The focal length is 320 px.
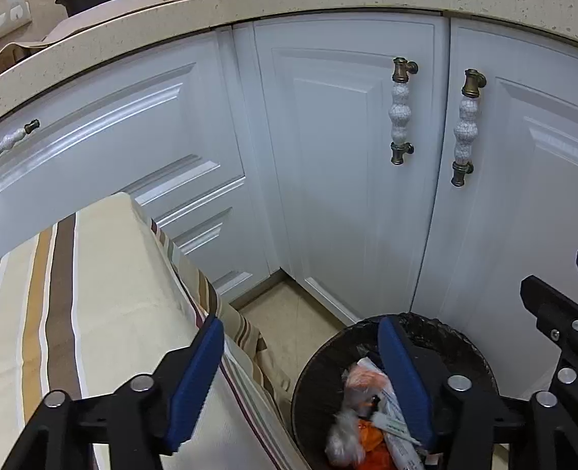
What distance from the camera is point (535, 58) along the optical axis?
166mm

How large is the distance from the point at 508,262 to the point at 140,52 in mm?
589

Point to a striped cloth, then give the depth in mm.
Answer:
(46, 322), 197 mm

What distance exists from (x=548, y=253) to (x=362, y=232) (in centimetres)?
29.1

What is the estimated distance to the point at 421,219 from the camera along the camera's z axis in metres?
0.372

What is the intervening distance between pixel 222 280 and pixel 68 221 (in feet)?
1.549

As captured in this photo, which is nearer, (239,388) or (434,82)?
(239,388)

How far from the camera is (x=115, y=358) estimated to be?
0.557 ft

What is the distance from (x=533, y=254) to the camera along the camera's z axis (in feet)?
0.837

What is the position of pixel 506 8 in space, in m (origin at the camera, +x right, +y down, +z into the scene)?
(0.157, -0.169, 0.144)

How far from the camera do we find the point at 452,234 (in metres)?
0.343

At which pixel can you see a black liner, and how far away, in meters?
(319,391), 0.382 meters

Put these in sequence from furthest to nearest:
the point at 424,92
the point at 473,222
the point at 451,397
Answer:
the point at 473,222, the point at 424,92, the point at 451,397

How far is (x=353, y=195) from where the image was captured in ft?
1.506

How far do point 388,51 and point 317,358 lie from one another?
0.383 metres

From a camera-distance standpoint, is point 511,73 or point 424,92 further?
point 424,92

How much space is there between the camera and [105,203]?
1.096ft

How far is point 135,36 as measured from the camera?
1.211 feet

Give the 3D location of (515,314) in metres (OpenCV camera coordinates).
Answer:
(0.276, 0.096, 0.303)
